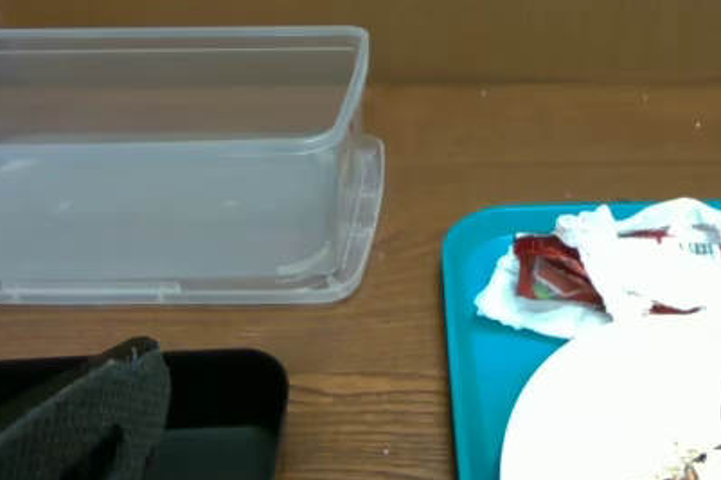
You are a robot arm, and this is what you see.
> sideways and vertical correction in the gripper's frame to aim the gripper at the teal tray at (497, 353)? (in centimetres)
right 2.5cm, down 14.9cm
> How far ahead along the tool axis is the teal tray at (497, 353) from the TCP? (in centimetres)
15.8cm
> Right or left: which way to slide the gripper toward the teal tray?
right
